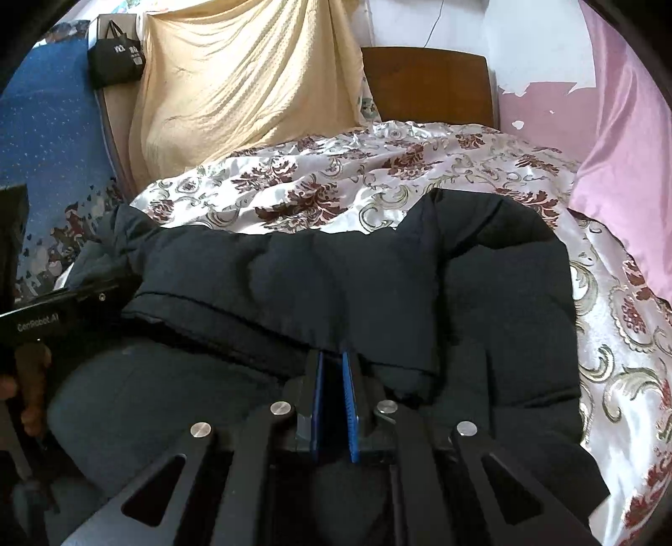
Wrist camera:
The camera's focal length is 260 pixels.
Operator: How far does the point at (x=151, y=135) lie from the point of view of this shot?
[1] 0.384 metres [2] 0.189 metres [3] 0.782 metres
Robot: [3] 0.782 metres
Operator: Depth estimate for the point at (x=439, y=391), please.
[1] 0.167 metres [2] 0.108 metres [3] 0.070 metres [4] 0.045 metres
Robot: [2] 0.108 metres
Operator: What's the 3D distance the point at (x=463, y=219) to the point at (x=151, y=135)?
[1] 1.269 metres [2] 0.712 metres
Robot: [1] 1.269 metres
Operator: Is the point at (x=494, y=99) farther from the camera than the point at (x=334, y=207)?
[1] Yes [2] No
Robot: [1] Yes
Operator: From where this photo was taken, how far away is the point at (x=271, y=162)?
[1] 1.210 metres [2] 0.562 metres
Robot: [2] 0.562 metres
Operator: What's the distance to the point at (x=304, y=185) from the camera position?
[1] 0.403 metres [2] 0.186 metres
Robot: [1] 0.403 metres
Operator: How far would I have to move to get from the point at (x=439, y=391) to the point at (x=304, y=185) in a straight line?
[1] 0.382 metres [2] 0.130 metres [3] 0.267 metres [4] 0.186 metres
Robot: [1] 0.382 metres
Operator: Next, the distance between the point at (x=271, y=162) and the point at (x=494, y=99).
[1] 2.298 metres [2] 3.813 metres [3] 6.325 metres [4] 1.385 metres
Robot: [4] 1.385 metres
